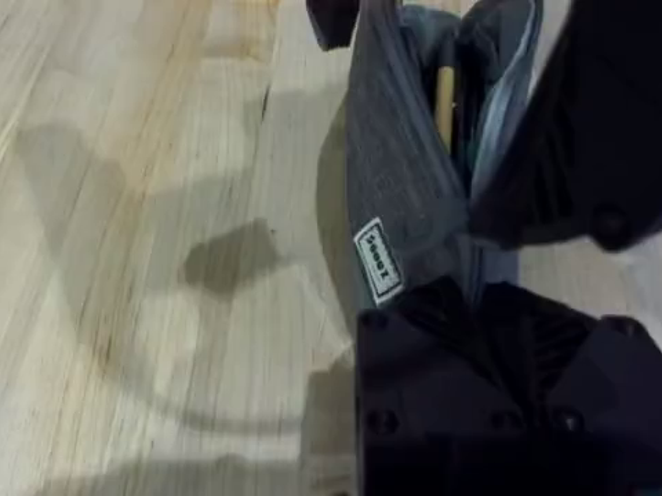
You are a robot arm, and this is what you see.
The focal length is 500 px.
In this image, the spot at pixel column 350, row 332 is behind the spot at pixel column 404, row 360 by roughly 12 cm.
Straight-line distance, the spot at pixel column 494, row 254 to the spot at pixel column 280, row 358: 12 cm.
As for the spot at pixel column 494, row 254 and the spot at pixel column 571, row 148, the farther away is the spot at pixel column 494, row 254.
The distance from the camera to the spot at pixel column 280, row 358 is 25 cm.
The spot at pixel column 228, row 237 is at a depth of 28 cm.
Relative to the camera, the spot at pixel column 251, row 281 sits at a depth of 27 cm.
